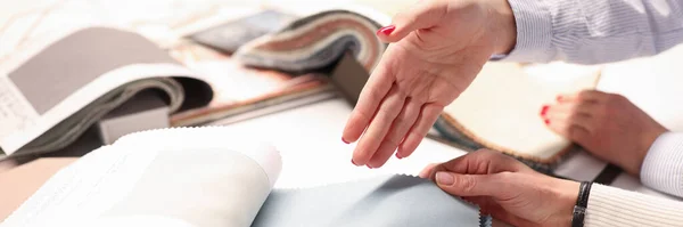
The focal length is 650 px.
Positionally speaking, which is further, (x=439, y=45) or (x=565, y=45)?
(x=565, y=45)

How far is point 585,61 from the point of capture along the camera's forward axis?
0.84 meters

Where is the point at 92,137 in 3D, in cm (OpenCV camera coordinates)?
(-32, 3, 83)

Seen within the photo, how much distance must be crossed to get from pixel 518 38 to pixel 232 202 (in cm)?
41

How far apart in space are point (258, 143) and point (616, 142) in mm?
446

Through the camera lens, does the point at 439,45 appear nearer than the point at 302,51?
Yes

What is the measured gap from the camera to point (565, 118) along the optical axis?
33.3 inches

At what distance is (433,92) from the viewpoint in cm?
69

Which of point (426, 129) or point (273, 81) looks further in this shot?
point (273, 81)

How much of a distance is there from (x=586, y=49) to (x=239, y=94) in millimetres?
472

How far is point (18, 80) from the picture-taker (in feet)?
2.85

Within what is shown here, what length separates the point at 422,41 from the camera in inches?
26.5

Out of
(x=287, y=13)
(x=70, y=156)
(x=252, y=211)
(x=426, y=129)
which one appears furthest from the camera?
(x=287, y=13)

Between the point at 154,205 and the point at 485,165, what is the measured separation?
1.02 feet

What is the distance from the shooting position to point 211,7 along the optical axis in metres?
1.24

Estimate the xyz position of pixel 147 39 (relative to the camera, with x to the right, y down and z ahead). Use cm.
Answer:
(-29, -11, 95)

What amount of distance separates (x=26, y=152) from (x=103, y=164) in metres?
0.23

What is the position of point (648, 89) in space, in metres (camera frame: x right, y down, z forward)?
(0.45, -0.03, 0.94)

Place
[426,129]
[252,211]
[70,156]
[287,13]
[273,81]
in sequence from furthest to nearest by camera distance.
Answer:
[287,13] > [273,81] > [70,156] > [426,129] > [252,211]

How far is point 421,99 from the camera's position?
0.68 metres

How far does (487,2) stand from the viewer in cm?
71

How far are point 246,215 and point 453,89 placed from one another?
28 centimetres

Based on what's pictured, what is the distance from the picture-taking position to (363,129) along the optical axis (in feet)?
2.14
